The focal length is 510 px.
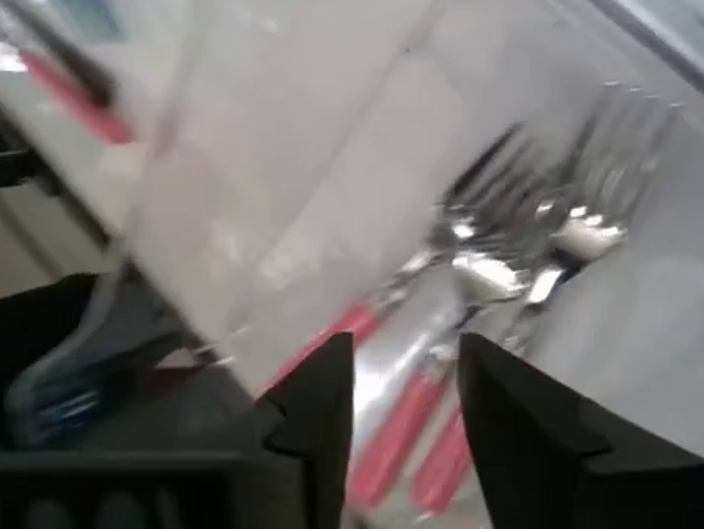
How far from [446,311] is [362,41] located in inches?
4.39

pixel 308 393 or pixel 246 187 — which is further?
pixel 246 187

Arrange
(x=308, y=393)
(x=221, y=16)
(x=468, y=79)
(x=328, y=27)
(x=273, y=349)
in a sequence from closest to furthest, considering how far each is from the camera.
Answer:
(x=308, y=393) → (x=468, y=79) → (x=328, y=27) → (x=221, y=16) → (x=273, y=349)

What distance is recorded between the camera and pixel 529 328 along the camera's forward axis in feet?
0.613

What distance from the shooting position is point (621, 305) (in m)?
0.167

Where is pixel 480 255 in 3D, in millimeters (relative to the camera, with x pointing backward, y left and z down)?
(-190, -48, -4)

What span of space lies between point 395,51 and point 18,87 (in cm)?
29.8

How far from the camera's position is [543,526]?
0.064 meters

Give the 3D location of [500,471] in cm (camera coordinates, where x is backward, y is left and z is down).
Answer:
(-7.8, -2.3, 3.2)

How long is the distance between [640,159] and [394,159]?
0.088 metres

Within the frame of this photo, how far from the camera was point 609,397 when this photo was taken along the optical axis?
177 mm

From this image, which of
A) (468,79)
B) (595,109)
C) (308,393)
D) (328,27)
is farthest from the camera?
(328,27)

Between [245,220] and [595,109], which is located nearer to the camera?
[595,109]

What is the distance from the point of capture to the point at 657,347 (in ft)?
0.539

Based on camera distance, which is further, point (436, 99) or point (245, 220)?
point (245, 220)

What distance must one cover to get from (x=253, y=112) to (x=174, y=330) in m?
0.152

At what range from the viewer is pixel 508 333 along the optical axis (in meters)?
0.192

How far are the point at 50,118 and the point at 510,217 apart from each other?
1.021 feet

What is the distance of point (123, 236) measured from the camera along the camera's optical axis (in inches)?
12.89

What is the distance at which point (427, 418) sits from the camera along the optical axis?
22.0 cm

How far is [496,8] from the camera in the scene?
16.7cm

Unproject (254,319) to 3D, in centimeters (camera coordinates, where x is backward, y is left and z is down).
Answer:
(-27.9, 5.3, 3.0)

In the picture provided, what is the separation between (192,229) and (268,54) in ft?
0.361
